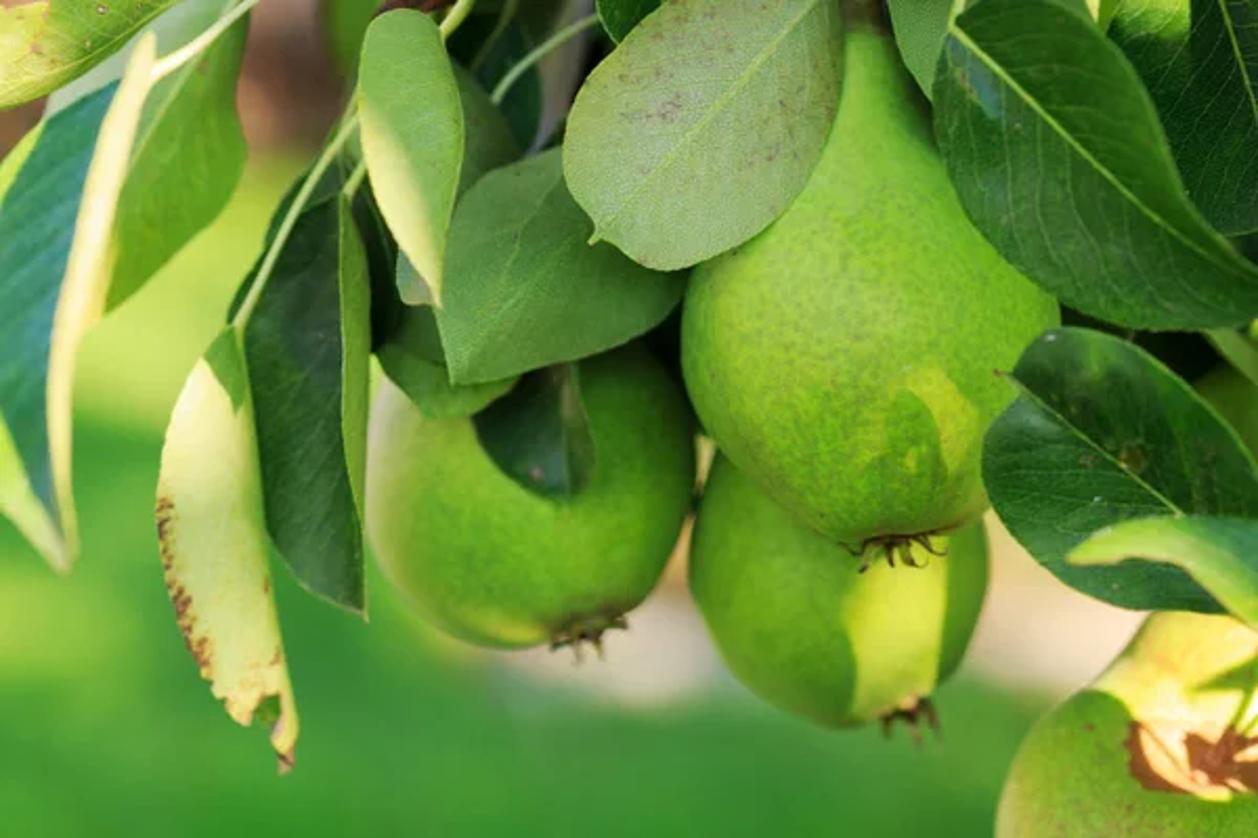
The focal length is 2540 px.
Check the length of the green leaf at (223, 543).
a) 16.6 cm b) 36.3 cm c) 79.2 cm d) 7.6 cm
d)
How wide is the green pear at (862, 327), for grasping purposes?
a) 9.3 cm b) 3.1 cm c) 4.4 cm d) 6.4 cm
d)
